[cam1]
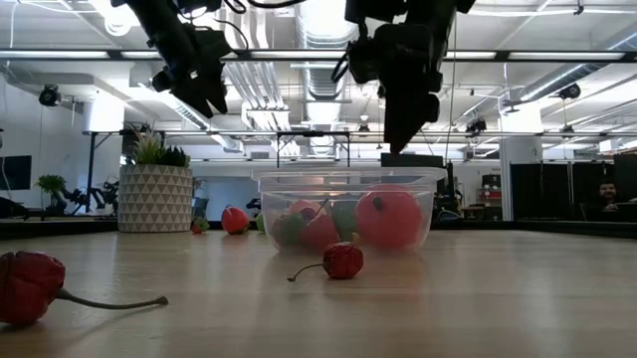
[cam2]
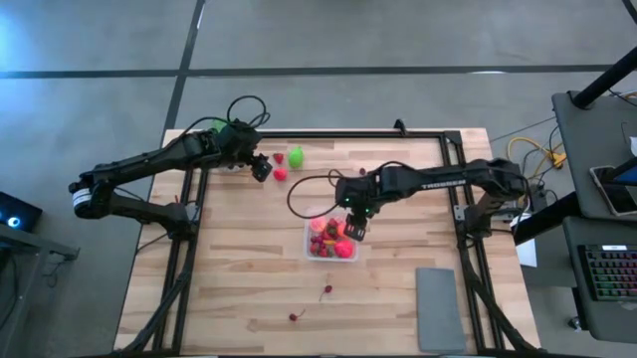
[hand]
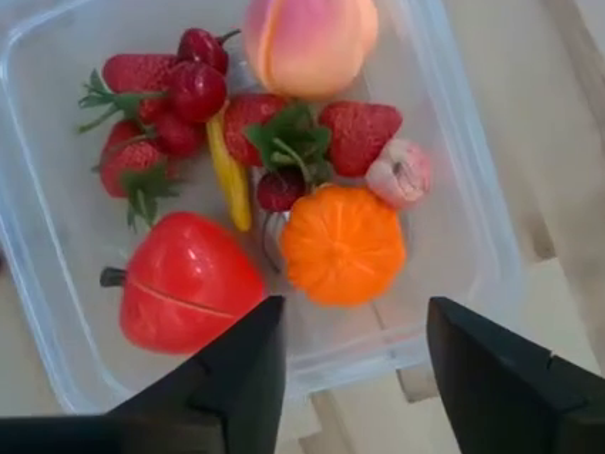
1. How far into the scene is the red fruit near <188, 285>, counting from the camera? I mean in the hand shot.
7.0 inches
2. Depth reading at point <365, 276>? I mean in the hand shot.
7.1 inches
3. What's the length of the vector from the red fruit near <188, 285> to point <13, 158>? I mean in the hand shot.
3.2 inches
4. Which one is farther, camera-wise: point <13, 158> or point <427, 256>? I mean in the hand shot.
Point <427, 256>
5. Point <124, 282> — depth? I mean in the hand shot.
7.4 inches
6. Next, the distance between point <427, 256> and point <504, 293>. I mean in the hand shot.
1.5 inches
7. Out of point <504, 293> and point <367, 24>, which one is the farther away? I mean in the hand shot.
Point <504, 293>
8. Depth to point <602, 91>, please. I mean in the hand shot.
7.7 inches
